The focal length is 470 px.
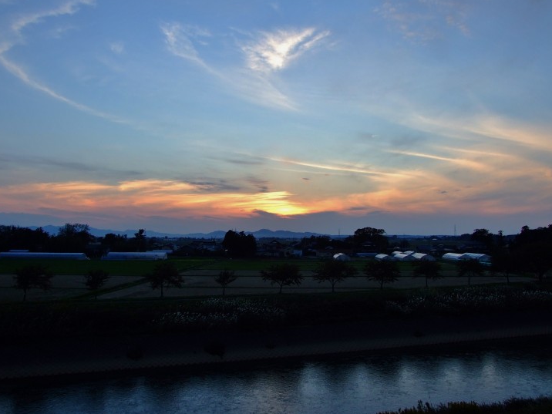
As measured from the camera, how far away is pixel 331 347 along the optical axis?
3189 centimetres

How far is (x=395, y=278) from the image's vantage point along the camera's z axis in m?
48.3

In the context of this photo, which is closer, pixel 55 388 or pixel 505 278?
pixel 55 388

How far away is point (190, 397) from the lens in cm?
2218

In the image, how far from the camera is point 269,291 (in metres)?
46.6

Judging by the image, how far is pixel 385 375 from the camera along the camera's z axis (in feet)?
85.1

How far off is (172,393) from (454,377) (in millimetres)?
14979

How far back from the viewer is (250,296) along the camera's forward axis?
3833cm

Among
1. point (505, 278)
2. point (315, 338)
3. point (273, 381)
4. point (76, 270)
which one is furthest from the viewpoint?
point (76, 270)

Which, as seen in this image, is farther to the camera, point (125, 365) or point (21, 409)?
point (125, 365)

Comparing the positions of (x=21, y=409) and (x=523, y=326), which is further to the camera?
(x=523, y=326)

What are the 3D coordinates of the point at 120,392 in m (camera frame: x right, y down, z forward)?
(-7.72, 9.21, 22.99)

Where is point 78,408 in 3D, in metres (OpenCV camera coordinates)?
(-8.89, 9.06, 20.76)

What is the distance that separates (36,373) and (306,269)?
55182 mm

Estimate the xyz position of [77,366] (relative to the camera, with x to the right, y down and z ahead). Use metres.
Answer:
(-11.60, 9.34, 27.00)

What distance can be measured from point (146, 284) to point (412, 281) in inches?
1232

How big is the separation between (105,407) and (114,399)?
1037mm

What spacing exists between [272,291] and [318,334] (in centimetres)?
1312

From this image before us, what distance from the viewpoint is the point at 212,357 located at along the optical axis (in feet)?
94.4

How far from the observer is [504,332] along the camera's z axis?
3721 centimetres

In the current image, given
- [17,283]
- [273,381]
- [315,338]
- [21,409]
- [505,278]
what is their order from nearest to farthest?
[21,409] → [273,381] → [315,338] → [17,283] → [505,278]

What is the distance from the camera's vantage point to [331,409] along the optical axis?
2045cm

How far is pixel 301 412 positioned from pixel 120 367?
40.6 feet
